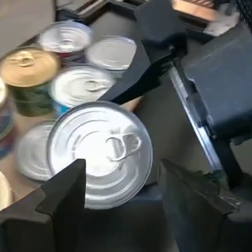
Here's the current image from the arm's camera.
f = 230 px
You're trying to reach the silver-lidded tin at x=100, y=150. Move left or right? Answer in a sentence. To bring the tool in line with the silver-lidded tin at x=100, y=150, nudge it left.
